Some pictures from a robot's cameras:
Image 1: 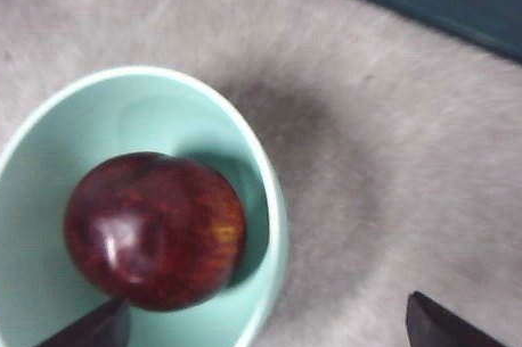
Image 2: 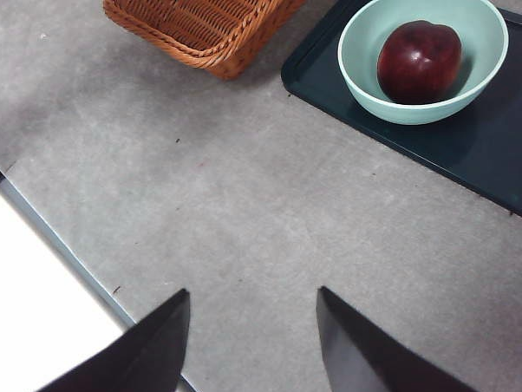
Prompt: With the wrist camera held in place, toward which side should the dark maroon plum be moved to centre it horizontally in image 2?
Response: left

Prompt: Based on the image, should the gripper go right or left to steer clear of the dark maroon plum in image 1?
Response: right

